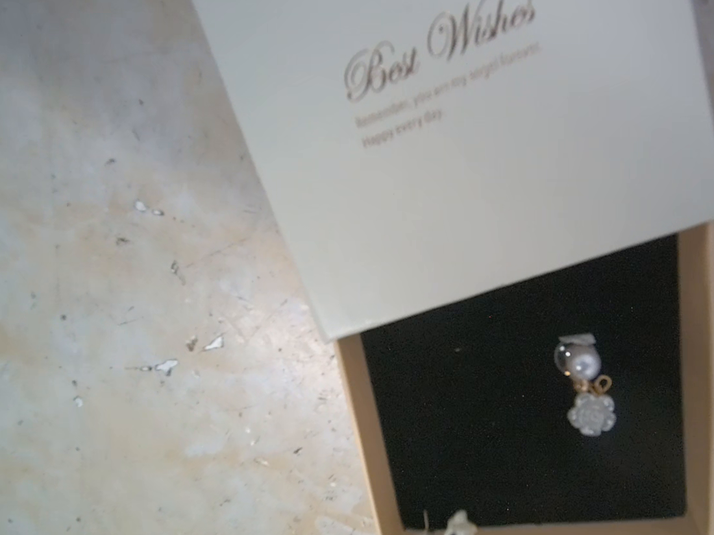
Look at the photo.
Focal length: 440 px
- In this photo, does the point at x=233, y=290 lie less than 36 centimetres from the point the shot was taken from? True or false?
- true
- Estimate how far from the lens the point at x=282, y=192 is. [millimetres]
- I'd estimate 107 millimetres.
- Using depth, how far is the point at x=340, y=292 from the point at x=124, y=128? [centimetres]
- The distance is about 9.9 centimetres.
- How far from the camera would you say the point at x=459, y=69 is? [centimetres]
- Approximately 9.1 centimetres.
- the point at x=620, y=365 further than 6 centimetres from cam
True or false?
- true
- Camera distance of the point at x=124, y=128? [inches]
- About 6.3 inches.
